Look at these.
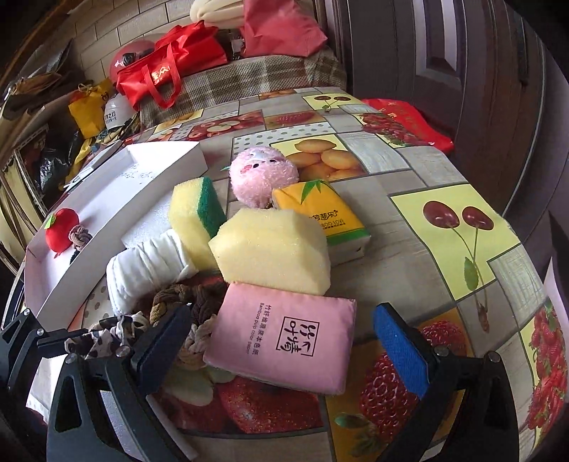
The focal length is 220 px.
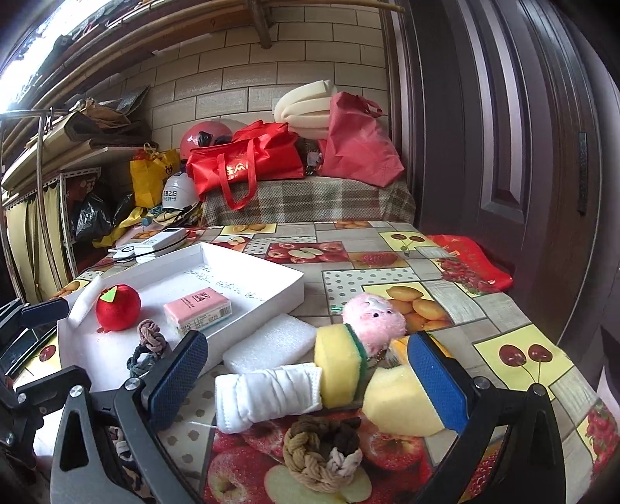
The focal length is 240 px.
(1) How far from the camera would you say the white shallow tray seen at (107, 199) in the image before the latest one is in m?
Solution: Approx. 0.277 m
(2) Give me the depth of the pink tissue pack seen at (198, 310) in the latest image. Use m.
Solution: Approx. 0.244 m
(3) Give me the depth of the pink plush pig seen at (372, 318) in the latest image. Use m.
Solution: Approx. 0.222 m
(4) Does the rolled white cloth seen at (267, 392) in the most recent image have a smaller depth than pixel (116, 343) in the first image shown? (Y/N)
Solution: N
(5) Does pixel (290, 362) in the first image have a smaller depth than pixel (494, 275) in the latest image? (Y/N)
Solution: Y
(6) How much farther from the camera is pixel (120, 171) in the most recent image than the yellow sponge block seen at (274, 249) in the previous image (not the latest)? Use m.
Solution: 0.836 m
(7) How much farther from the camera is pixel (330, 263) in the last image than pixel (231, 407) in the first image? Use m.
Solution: 0.333 m
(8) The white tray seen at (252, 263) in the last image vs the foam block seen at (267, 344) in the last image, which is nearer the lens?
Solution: The foam block
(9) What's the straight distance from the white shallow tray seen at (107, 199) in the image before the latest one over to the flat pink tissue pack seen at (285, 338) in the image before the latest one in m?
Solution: Approx. 0.364 m
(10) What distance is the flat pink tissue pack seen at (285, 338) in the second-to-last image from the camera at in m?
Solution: Approx. 0.097 m
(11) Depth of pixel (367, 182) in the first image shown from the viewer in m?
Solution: Approx. 0.210 m
